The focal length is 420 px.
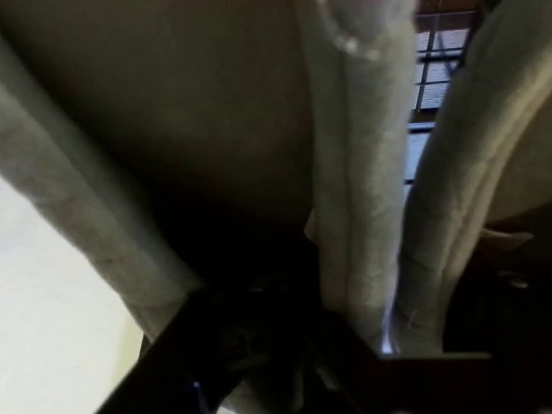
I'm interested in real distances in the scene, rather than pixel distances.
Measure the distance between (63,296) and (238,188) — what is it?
661 mm

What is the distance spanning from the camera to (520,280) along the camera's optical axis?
0.121 meters

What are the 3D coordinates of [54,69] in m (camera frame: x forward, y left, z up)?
(0.102, 0.051, 0.032)

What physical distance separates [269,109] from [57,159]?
1.95 inches

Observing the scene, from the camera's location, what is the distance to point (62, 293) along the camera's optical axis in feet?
2.224

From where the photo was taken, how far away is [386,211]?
0.093m

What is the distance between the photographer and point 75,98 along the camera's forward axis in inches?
4.20

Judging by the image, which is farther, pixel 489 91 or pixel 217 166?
pixel 217 166

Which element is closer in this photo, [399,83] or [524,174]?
[399,83]

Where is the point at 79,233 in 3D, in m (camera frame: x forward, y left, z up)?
(0.107, 0.048, -0.006)

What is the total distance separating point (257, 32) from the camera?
89mm

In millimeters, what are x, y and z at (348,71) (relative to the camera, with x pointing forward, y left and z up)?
(78, -14, 25)

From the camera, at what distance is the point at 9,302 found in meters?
0.588

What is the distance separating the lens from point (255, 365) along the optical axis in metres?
0.118

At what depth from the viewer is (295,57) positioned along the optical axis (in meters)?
0.091

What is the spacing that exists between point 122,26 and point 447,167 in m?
0.079

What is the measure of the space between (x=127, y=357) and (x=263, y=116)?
2.851ft

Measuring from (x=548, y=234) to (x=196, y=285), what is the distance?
109mm

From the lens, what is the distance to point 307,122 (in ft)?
0.338

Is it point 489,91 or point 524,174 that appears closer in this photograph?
point 489,91

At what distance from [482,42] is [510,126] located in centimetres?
1.9
